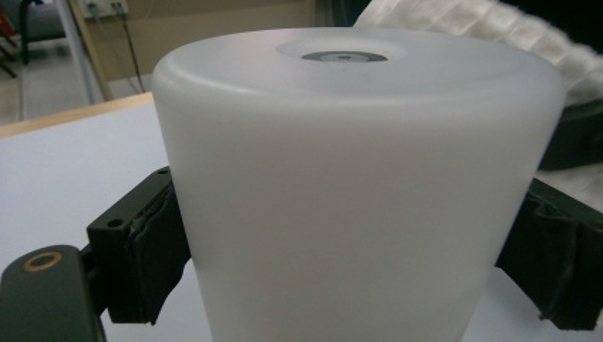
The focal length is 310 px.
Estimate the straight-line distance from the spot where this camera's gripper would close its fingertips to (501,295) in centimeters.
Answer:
12.4

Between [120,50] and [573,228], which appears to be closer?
[573,228]

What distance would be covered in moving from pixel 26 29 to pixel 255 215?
12.194 feet

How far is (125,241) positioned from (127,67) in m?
1.593

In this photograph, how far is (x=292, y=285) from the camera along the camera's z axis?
0.189ft

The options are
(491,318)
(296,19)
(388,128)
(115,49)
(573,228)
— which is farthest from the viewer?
(296,19)

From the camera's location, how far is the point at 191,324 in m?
0.150

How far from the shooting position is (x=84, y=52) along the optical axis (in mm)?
1323

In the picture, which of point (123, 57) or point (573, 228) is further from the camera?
point (123, 57)

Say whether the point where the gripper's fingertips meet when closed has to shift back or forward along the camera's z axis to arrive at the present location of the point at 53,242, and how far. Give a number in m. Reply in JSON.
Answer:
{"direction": "forward", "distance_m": 0.079}

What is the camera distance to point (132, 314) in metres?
0.073

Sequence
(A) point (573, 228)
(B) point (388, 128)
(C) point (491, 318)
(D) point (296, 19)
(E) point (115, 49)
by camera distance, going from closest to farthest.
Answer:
(B) point (388, 128) < (A) point (573, 228) < (C) point (491, 318) < (E) point (115, 49) < (D) point (296, 19)

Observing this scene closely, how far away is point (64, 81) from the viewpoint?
2.336m

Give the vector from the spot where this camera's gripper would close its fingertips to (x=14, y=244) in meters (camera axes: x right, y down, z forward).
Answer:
(-0.188, 0.039, 0.078)

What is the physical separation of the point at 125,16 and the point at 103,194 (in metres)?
1.391

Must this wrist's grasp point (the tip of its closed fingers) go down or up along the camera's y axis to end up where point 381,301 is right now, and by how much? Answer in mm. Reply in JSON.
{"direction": "down", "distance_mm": 18}

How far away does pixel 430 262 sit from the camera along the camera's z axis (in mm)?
55

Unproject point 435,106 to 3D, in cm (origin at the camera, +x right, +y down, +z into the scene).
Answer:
(1.9, -0.9, 4.3)

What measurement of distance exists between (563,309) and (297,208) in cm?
6.8

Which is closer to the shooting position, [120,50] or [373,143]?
[373,143]

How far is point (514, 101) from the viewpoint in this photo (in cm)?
4.6

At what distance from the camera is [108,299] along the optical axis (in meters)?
0.071

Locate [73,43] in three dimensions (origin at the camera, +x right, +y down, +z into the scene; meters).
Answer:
(-0.984, -0.550, 1.325)

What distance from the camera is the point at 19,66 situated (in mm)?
2646

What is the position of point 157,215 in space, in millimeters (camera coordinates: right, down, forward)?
(-35, 11, 75)

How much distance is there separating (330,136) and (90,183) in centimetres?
26.0
